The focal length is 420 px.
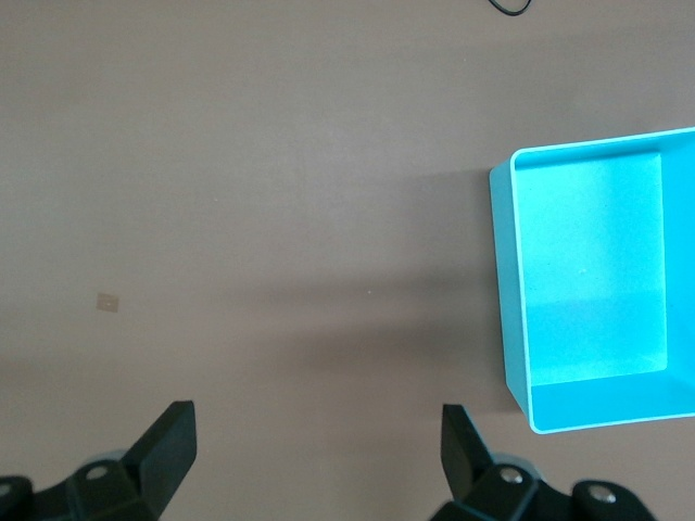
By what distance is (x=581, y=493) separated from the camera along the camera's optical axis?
9.7cm

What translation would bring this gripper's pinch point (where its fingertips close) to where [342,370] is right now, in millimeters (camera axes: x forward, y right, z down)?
(410, 0, 88)

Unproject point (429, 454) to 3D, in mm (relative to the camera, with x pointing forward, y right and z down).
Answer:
(586, 111, 269)

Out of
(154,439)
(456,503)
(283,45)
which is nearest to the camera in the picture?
(456,503)

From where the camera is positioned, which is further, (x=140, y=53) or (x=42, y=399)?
(x=42, y=399)

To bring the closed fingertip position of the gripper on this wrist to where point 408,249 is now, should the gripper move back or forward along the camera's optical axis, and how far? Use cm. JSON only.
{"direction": "forward", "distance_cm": 38.9}

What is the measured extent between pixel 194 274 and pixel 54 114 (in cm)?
27.2

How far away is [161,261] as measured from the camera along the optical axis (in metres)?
0.560

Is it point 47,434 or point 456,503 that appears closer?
point 456,503

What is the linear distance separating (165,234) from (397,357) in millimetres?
351

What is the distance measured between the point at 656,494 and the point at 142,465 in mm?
735

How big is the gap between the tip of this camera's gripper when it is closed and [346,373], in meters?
0.421

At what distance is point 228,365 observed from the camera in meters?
0.575

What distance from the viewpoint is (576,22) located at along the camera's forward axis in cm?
51.8

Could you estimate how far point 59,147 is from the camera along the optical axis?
54.4cm

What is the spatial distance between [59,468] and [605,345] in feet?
2.573

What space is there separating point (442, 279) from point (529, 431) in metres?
0.249

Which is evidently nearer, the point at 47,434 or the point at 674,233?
the point at 674,233

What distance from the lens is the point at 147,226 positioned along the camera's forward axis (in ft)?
1.819

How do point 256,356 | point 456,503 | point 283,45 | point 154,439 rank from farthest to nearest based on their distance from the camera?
point 256,356, point 283,45, point 154,439, point 456,503

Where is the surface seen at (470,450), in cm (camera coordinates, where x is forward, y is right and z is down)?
(11.6, 3.4, 5.3)

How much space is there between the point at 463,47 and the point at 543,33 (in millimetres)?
101

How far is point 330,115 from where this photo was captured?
0.535 meters

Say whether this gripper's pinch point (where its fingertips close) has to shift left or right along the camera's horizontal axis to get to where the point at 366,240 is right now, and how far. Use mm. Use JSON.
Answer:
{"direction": "right", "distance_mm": 32}

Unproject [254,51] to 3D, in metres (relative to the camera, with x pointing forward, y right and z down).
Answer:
(0.527, -0.121, -0.266)

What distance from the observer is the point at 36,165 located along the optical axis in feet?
1.794

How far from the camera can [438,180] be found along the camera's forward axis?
1.780 feet
